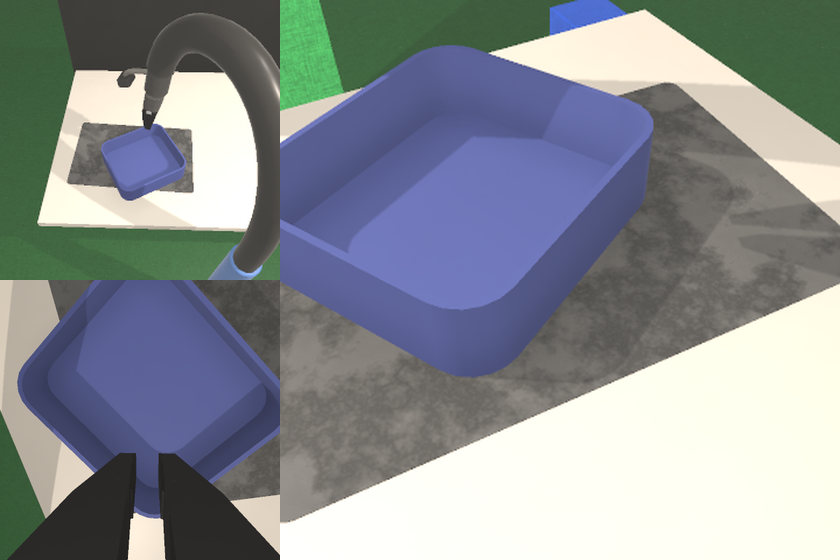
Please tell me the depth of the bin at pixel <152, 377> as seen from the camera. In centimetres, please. 33.5
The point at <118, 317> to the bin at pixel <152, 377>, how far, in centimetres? 8.3
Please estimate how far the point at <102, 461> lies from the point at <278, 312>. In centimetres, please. 27.1
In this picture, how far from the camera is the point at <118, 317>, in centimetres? 32.1
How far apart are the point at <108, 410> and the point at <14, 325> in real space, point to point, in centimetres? 16.4
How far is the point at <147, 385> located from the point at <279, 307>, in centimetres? 17.5
